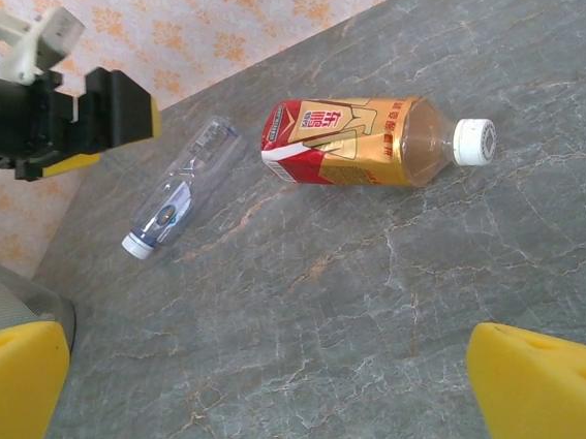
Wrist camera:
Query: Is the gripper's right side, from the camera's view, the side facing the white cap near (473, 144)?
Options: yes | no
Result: yes
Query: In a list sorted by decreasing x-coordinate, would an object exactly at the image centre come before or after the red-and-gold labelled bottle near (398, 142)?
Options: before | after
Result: after
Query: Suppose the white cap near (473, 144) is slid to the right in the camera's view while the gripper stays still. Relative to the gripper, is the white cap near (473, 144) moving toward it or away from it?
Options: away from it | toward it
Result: away from it
